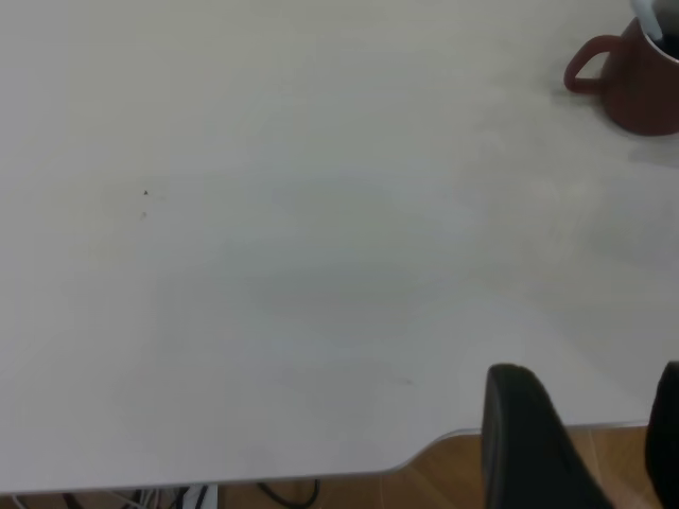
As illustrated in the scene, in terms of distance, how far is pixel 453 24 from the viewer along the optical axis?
629mm

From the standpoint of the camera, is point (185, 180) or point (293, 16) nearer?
point (185, 180)

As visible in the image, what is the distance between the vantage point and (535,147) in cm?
56.8

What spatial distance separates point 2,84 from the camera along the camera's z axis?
0.600 meters

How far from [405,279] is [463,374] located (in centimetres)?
8.7

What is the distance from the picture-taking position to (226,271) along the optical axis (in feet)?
1.701

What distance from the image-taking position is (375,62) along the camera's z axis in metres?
0.610

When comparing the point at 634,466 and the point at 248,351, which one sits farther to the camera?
the point at 634,466

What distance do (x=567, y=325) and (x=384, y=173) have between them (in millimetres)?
193

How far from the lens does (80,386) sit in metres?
0.480

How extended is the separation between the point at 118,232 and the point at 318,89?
8.62 inches

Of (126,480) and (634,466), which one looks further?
(634,466)

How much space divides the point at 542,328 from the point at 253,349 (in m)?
0.220

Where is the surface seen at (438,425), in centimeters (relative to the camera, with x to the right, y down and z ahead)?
(6.6, 11.7, 46.5)

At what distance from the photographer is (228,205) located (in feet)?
1.787

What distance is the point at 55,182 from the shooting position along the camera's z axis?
55.5 cm

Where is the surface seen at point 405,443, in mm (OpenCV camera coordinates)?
(42, 128, 460)
